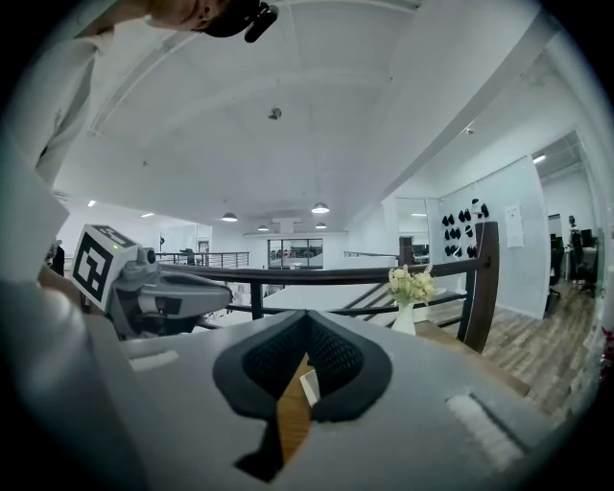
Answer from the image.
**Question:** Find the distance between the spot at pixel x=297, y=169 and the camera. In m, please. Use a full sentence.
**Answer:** The distance between the lens and the spot at pixel x=297, y=169 is 3.60m.

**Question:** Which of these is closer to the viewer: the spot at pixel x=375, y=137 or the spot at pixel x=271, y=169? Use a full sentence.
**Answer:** Checking the spot at pixel x=375, y=137 against the spot at pixel x=271, y=169, the one with less depth is the spot at pixel x=375, y=137.

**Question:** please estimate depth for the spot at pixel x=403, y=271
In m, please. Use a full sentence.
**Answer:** Along the camera's viewing axis, the spot at pixel x=403, y=271 is 0.43m out.

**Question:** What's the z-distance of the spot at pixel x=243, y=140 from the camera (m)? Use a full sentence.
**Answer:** Along the camera's viewing axis, the spot at pixel x=243, y=140 is 2.50m out.

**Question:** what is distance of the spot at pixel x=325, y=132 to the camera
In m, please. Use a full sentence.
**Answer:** The depth of the spot at pixel x=325, y=132 is 2.53m.

